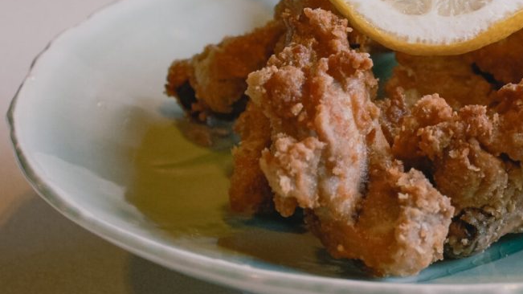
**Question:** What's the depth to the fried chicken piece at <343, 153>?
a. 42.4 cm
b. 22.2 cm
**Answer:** a.

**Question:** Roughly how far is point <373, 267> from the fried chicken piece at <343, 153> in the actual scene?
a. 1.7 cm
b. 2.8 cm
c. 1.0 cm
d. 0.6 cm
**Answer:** b.

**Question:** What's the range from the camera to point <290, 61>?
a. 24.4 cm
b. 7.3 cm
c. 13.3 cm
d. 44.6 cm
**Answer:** d.

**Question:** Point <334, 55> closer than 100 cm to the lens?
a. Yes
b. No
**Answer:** a.

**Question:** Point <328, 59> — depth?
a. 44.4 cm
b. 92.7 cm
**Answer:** a.

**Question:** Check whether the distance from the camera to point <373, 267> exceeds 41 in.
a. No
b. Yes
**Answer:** a.

